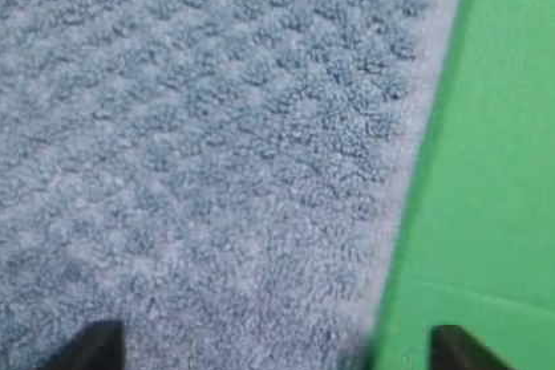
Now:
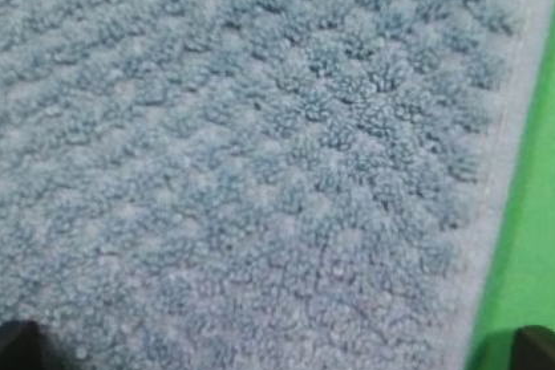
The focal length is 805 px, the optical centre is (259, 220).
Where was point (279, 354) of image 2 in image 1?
[247, 204]
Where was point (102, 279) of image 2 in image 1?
[98, 140]
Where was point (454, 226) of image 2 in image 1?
[395, 96]
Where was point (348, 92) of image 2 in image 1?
out of view
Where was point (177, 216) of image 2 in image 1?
[160, 87]
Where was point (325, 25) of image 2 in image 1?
out of view
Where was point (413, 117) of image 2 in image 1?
[361, 2]
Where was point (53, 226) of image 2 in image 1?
[55, 94]
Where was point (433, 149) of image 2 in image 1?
[378, 30]
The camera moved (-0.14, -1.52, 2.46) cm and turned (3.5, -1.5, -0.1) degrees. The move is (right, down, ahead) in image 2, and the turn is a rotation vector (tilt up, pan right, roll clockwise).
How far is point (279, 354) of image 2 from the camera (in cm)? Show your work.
In image 1: (247, 204)
Lens distortion: small
Corrected for the turn = (247, 204) rotated by (-3.5, 1.5, 0.1) degrees = (268, 253)
Shift in y = 253 − 354 = -101 px
Pixels from centre = 253 − 220 = 33 px
Depth = (focal length × move down − pixels from centre × move ahead) ÷ shift = (805 × (-1.52) − 33 × 2.46) ÷ (-101) = (-1223.6 − 81.18) ÷ (-101) = -1304.78 ÷ (-101) = 12.9 cm
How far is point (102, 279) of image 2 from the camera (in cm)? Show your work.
In image 1: (98, 140)
Lens distortion: small
Corrected for the turn = (98, 140) rotated by (-3.5, 1.5, 0.1) degrees = (121, 189)
Shift in y = 189 − 279 = -90 px
Pixels from centre = 189 − 220 = -31 px
Depth = (focal length × move down − pixels from centre × move ahead) ÷ shift = (805 × (-1.52) − (-31) × 2.46) ÷ (-90) = (-1223.6 − (-76.26)) ÷ (-90) = -1147.34 ÷ (-90) = 12.7 cm
